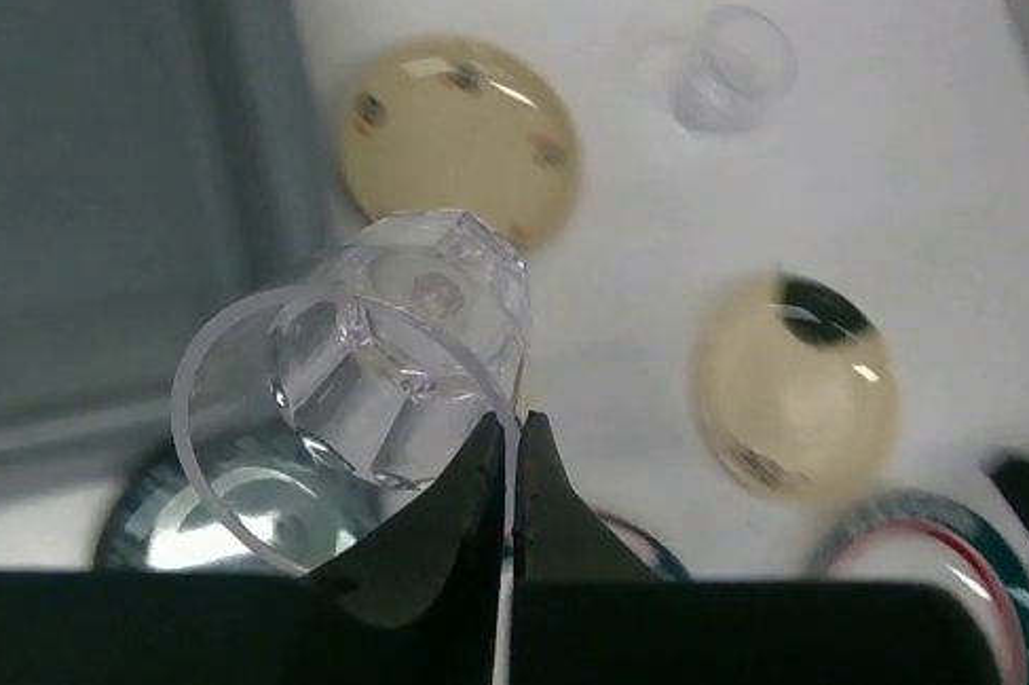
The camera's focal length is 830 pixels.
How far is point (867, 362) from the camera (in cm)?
56.5
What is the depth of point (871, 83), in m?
0.63
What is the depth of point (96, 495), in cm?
41.9
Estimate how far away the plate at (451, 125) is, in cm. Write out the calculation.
True span ≈ 14.7 cm
Edge pixels: (344, 111), (577, 160)
Span in the image = √((577 − 344)² + (160 − 111)²) = 238 px
Distance = focal length × true span ÷ span in the image = 830 × 14.7 ÷ 238 = 51.3 cm
